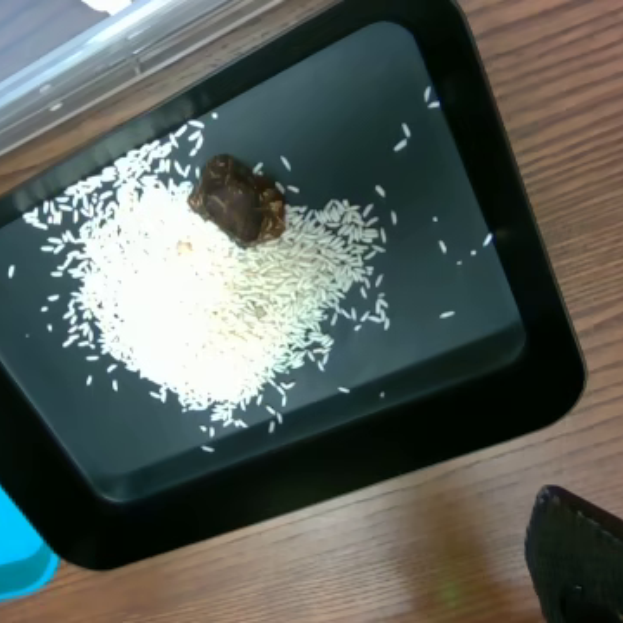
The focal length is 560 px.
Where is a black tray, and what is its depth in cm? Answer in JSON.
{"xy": [106, 473], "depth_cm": 32.1}
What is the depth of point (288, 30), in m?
0.22
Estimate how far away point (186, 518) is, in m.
0.30
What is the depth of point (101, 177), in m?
0.25
